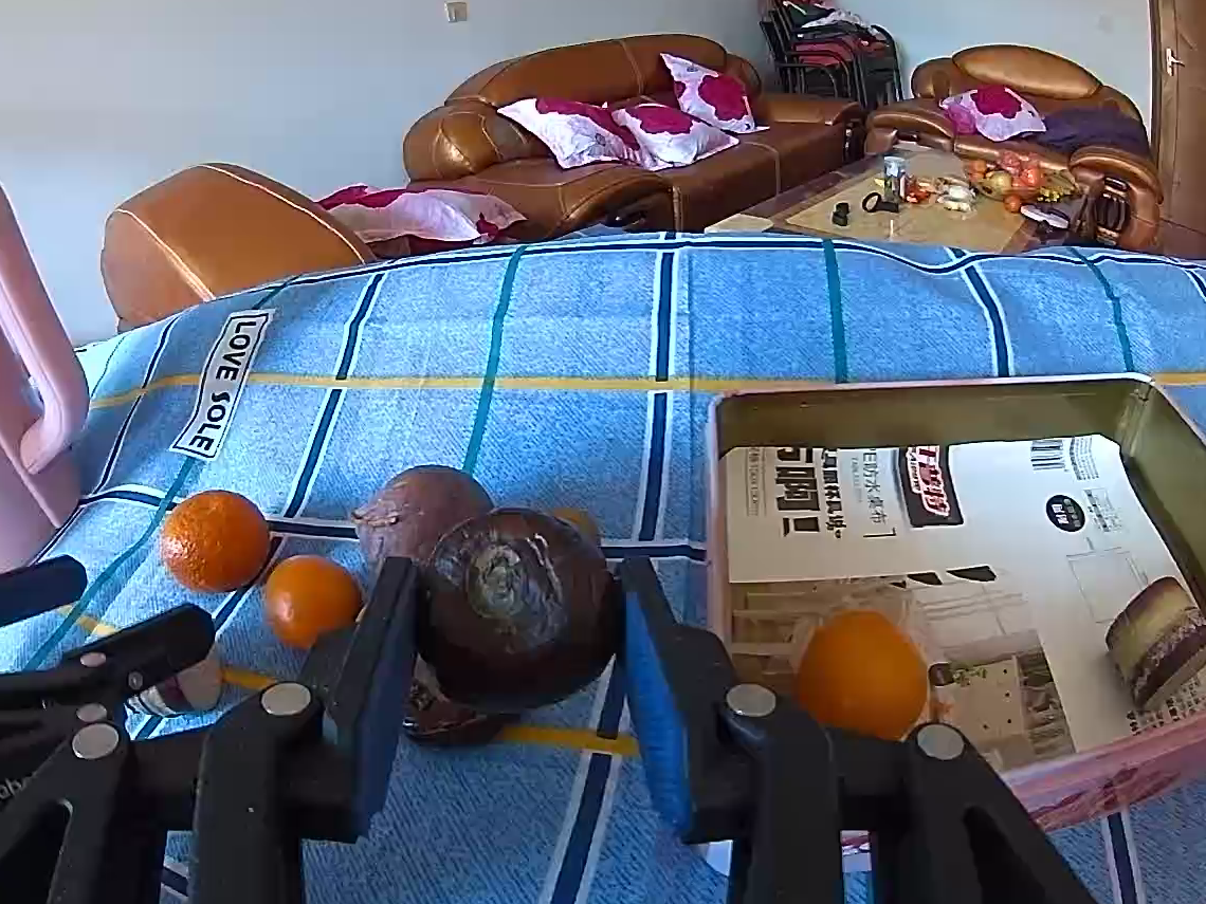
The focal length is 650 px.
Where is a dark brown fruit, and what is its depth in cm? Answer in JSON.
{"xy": [517, 626], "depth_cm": 10.5}
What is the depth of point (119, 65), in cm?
162.3
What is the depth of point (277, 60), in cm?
196.6
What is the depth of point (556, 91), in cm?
238.0
